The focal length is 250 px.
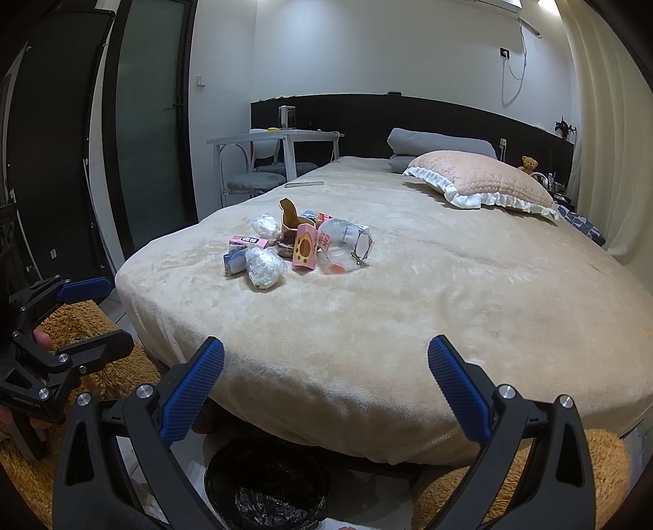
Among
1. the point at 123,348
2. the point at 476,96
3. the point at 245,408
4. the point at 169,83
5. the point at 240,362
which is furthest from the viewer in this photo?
the point at 476,96

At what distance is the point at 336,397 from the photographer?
224 mm

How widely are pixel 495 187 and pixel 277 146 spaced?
1890mm

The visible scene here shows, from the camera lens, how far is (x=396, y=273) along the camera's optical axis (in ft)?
1.191

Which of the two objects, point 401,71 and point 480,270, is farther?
point 401,71

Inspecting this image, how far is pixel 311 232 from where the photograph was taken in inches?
13.92

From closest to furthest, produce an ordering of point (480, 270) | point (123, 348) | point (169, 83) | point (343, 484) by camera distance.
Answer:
point (123, 348), point (480, 270), point (343, 484), point (169, 83)

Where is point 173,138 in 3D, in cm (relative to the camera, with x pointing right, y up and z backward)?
(-102.6, 90.3, -131.4)

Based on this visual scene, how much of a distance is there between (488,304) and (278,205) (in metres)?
0.522

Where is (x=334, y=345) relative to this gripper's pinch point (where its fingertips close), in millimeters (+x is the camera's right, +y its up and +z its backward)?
(10, -42, -126)

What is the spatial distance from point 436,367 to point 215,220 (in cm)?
59.0

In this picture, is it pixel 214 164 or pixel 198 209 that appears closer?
pixel 214 164

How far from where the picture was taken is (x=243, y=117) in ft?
6.369

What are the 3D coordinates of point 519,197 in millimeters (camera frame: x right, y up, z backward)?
(733, 272, -694)

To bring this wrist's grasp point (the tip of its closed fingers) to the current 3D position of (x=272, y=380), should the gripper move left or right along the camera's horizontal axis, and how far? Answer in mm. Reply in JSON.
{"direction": "left", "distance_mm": 54}

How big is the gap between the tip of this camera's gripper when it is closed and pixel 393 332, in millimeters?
163

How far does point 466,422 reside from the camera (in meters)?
0.067

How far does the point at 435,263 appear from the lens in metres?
0.386

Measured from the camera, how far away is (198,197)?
66.63 inches

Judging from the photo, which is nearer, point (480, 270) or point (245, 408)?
point (245, 408)

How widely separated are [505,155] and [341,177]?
153.4 cm

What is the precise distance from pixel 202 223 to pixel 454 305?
0.575 m

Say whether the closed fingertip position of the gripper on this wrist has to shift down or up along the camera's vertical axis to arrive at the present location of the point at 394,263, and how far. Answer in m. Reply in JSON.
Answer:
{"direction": "up", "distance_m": 0.049}

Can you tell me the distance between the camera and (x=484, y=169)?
2.208ft

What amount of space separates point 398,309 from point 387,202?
0.485 metres

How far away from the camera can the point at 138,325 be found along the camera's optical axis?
33.3 centimetres

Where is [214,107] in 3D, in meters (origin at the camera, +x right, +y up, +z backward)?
(-0.873, 1.304, -1.555)
